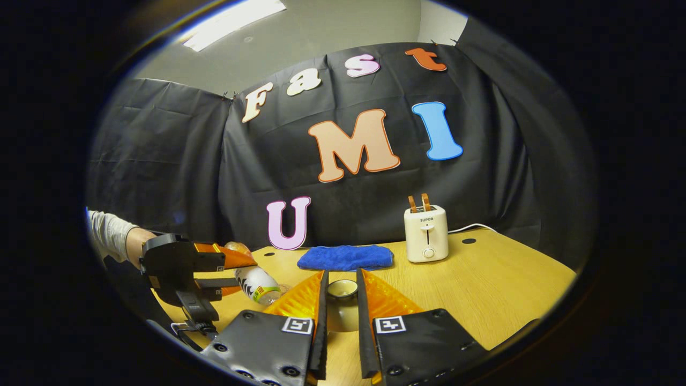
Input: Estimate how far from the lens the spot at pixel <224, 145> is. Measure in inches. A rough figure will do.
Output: 39
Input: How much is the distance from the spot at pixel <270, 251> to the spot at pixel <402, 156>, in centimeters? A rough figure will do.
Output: 80
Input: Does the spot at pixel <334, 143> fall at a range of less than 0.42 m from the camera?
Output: No
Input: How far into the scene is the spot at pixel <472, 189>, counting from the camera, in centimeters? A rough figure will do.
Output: 55
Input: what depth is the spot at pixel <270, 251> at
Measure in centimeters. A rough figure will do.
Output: 78
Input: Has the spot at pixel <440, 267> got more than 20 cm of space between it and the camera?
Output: Yes
